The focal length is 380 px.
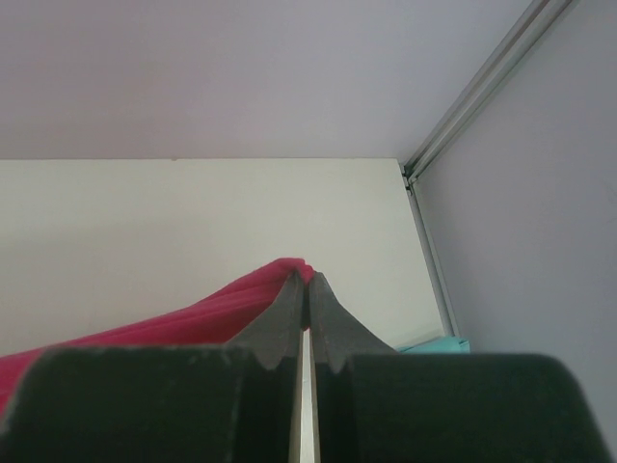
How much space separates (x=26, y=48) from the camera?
0.39m

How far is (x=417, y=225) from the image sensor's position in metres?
0.69

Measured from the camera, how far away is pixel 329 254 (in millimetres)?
604

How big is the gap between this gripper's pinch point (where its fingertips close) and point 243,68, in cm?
39.2

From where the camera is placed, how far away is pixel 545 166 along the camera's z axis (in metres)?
0.46

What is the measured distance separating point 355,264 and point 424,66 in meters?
0.30

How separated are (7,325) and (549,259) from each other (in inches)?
26.80

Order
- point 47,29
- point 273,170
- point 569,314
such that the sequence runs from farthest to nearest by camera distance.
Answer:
point 273,170, point 569,314, point 47,29

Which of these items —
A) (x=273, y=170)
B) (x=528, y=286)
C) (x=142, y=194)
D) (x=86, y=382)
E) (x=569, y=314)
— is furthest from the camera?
(x=273, y=170)

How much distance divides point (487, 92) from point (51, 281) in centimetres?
65.4

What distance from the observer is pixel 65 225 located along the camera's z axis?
0.53 metres

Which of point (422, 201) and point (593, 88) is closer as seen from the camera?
point (593, 88)

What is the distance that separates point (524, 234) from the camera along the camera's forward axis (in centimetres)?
49.4

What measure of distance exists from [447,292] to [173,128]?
0.53 metres

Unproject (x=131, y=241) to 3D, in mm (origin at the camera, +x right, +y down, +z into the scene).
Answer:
(-259, 7, 543)

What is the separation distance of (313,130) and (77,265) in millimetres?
396

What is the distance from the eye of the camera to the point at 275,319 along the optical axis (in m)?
0.10

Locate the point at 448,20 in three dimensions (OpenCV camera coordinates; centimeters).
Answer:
(16.3, -25.3, 43.7)

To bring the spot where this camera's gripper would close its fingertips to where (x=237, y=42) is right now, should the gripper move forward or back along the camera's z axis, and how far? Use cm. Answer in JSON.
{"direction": "forward", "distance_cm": 27.5}

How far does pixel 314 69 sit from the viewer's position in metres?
0.48

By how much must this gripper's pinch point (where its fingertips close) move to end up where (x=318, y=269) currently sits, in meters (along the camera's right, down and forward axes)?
(0.015, 0.034, 0.440)

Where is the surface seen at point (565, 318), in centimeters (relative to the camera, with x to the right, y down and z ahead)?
(30.6, 9.8, 44.6)

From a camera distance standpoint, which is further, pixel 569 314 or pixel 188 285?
pixel 188 285

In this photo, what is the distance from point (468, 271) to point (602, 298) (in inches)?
8.62

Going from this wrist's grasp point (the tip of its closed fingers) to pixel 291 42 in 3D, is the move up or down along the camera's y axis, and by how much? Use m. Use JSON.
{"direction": "up", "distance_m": 0.242}

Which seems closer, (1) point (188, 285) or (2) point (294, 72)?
(2) point (294, 72)

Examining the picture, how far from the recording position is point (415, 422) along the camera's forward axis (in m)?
0.03
